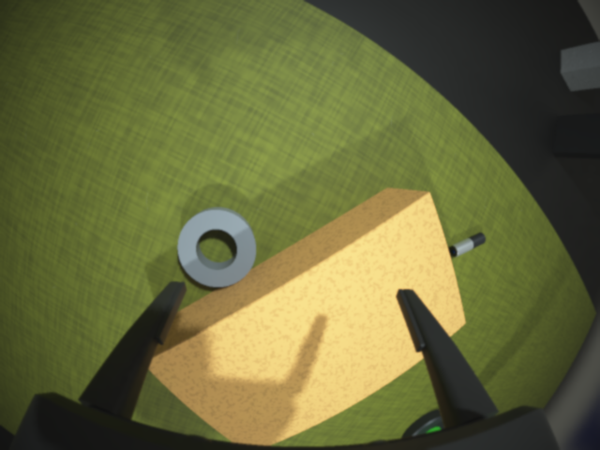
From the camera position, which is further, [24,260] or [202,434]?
[202,434]

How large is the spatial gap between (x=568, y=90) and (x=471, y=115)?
1.599 meters

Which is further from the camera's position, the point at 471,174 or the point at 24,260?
the point at 471,174

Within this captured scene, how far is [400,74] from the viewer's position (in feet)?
0.735

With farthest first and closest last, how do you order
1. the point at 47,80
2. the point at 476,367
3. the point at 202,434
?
the point at 476,367
the point at 202,434
the point at 47,80

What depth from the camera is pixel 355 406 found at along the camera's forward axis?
0.930ft

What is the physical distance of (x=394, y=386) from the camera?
0.956ft

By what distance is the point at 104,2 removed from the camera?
148 millimetres

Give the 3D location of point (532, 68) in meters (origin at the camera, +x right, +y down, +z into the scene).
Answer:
(1.575, -1.059, 1.140)

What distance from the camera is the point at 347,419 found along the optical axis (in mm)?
286

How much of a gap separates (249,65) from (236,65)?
0.036 feet

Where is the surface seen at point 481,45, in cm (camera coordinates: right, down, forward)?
(99.6, -98.6, 102.3)

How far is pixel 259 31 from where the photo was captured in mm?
191

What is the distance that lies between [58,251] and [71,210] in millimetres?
44

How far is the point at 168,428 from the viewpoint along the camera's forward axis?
0.236 metres

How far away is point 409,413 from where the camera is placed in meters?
0.314

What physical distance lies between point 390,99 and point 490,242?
21.9cm
